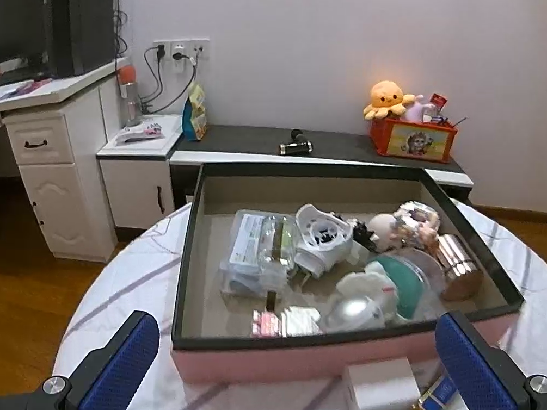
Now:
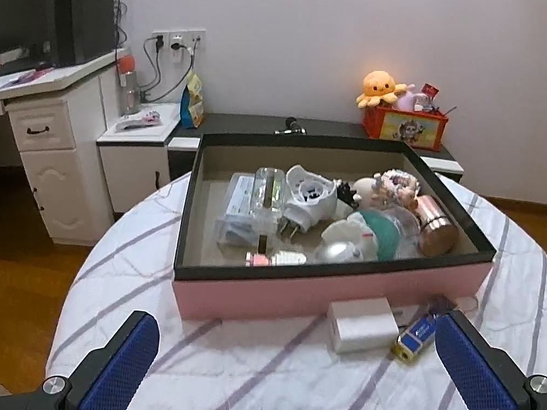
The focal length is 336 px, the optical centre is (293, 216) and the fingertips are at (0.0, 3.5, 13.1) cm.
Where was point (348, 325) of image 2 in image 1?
[366, 393]
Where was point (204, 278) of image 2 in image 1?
[206, 348]
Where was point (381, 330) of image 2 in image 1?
[402, 396]
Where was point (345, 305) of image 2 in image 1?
[363, 369]
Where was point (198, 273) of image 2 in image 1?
[200, 344]
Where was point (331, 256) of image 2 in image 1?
[349, 316]
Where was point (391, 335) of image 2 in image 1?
[411, 400]
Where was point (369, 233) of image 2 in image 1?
[390, 287]
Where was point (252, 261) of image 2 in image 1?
[259, 322]
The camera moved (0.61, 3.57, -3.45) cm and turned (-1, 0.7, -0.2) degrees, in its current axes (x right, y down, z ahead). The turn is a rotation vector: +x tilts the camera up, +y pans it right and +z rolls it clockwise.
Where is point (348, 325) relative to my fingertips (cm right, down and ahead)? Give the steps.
Same point in image 1: (366, 393)
Lens distortion: too large to triangulate
Estimated depth ≈ 24.2 cm
Right of the camera ≈ 4.1 cm
Down from the camera ≈ 8.2 cm
From the fingertips = (right, down, depth) − fingertips = (4.1, 8.2, 24.2) − (0.0, 3.5, 13.1) = (4.1, 4.7, 11.1) cm
Would the fingertips close on that exact spot? no
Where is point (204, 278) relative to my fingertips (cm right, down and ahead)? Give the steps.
Same point in image 1: (206, 348)
Lens distortion: too large to triangulate
Estimated depth ≈ 22.9 cm
Right of the camera ≈ -6.3 cm
Down from the camera ≈ 4.4 cm
From the fingertips = (right, down, depth) − fingertips = (-6.3, 4.4, 22.9) − (0.0, 3.5, 13.1) = (-6.3, 0.9, 9.8) cm
Would the fingertips close on that exact spot? no
